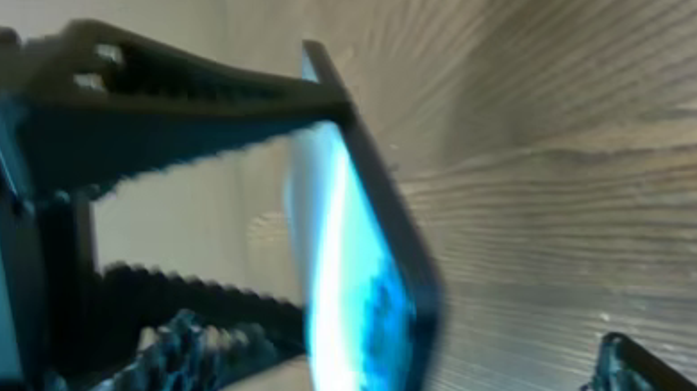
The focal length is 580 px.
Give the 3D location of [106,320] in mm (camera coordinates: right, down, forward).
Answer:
(-73, 37, 188)

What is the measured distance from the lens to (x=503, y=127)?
1.003 feet

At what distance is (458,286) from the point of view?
1.198 ft

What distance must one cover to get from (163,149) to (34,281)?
0.05 m

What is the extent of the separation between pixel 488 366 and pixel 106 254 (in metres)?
0.67

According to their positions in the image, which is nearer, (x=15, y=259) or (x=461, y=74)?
(x=15, y=259)

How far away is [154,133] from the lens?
0.424 ft

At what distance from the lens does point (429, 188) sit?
38.6 centimetres

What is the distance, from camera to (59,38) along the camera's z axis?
14.7 centimetres

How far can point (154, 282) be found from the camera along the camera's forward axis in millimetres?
204

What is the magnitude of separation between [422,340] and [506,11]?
0.788 ft

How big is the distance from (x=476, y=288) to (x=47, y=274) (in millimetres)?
235

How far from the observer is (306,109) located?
0.15 metres

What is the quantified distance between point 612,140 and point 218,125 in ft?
0.58

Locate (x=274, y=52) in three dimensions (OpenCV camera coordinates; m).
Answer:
(-0.086, -0.170, 0.692)

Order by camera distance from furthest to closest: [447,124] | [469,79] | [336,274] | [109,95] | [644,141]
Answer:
1. [447,124]
2. [469,79]
3. [644,141]
4. [336,274]
5. [109,95]

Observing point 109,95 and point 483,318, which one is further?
point 483,318

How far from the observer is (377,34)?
0.43m

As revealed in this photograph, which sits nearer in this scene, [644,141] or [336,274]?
[336,274]

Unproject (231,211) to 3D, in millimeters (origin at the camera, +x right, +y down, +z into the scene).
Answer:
(-175, 23, 916)

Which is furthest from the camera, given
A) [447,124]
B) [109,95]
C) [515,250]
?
[447,124]

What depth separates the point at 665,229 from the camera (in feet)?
0.72

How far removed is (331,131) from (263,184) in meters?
0.63
